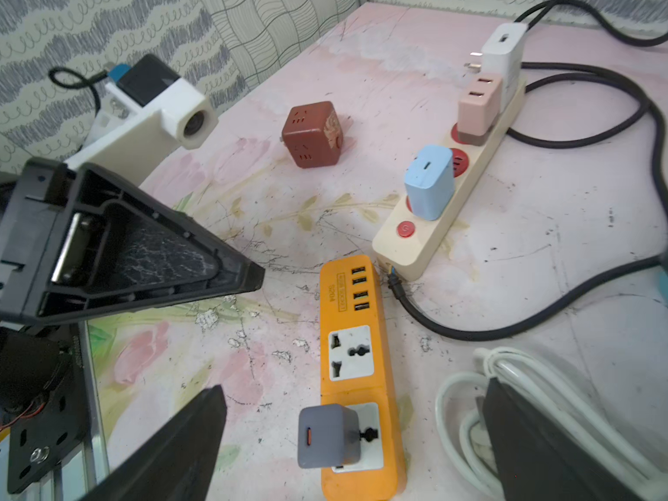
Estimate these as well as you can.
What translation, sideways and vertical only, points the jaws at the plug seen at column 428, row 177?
5.9 cm to the right / 2.5 cm up
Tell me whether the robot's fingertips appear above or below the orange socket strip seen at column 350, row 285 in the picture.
Below
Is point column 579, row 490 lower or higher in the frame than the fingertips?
Lower
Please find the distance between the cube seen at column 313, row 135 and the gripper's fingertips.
30.1 cm
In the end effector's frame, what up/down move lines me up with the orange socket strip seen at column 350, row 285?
5.8 cm down
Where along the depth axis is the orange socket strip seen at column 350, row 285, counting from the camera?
24.7 cm
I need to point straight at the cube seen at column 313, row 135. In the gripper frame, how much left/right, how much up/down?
4.7 cm to the left / 3.3 cm up
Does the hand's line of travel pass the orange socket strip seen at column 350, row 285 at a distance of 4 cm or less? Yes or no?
No
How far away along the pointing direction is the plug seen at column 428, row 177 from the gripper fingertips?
16.0 cm
